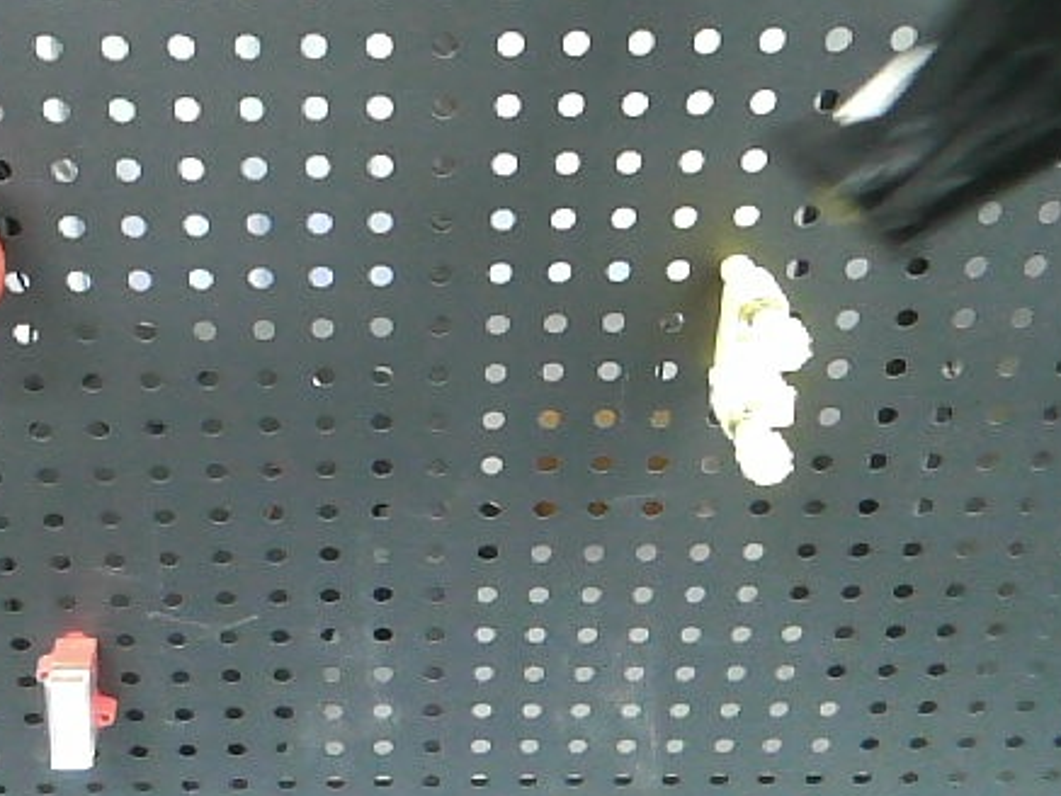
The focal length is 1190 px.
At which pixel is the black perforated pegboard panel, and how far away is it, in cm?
(163, 292), 31.5 cm
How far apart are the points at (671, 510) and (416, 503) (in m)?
0.075
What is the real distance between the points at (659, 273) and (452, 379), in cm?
6.3
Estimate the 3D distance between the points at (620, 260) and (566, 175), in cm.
2.8
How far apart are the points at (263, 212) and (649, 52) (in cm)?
10.4
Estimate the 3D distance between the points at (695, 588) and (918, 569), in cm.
6.8
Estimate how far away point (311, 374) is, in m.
0.328
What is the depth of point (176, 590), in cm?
36.1
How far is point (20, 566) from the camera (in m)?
0.356
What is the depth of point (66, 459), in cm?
33.8
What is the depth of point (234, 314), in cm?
31.9
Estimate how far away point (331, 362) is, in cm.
32.7
